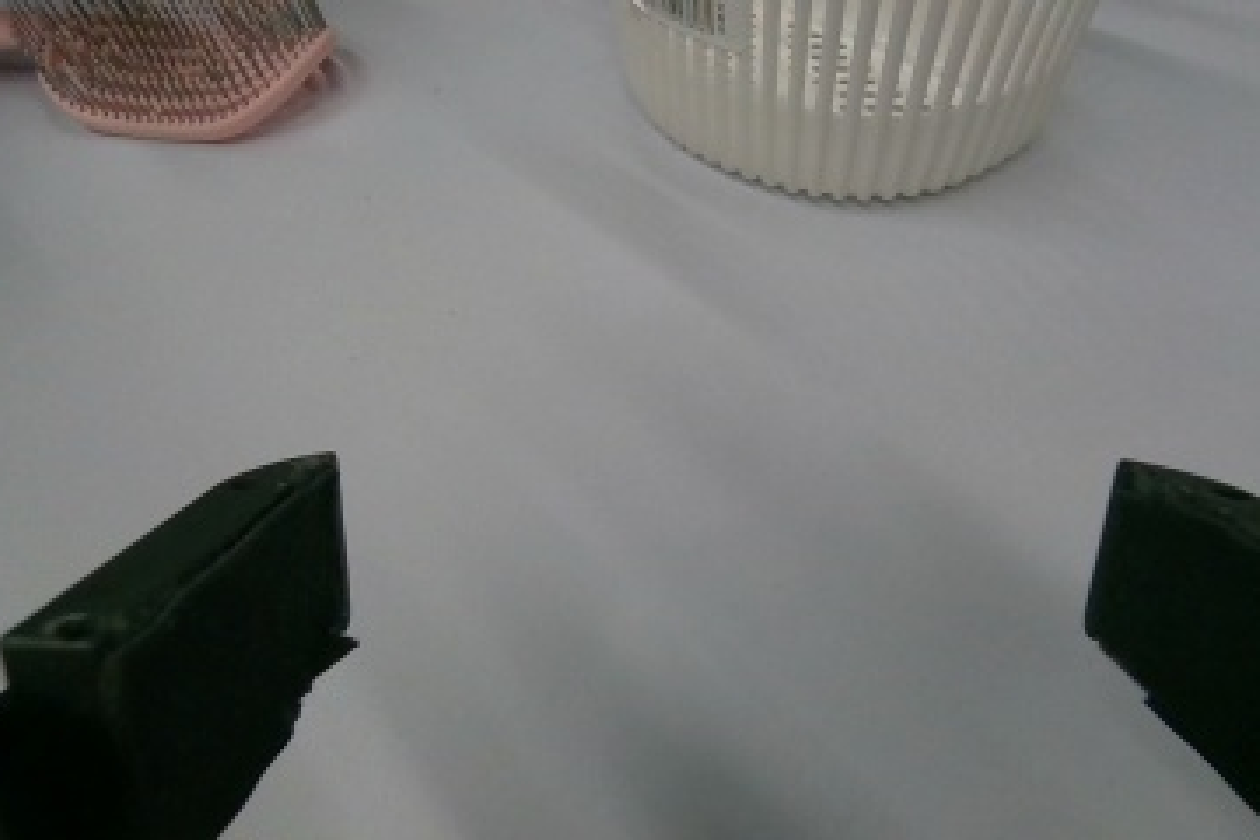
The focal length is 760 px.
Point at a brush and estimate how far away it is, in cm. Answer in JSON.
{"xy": [176, 61], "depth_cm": 29.2}
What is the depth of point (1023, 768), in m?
0.134
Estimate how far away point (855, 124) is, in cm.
20.6
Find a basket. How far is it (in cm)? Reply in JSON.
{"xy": [852, 89], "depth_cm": 19.9}
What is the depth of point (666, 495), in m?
0.175
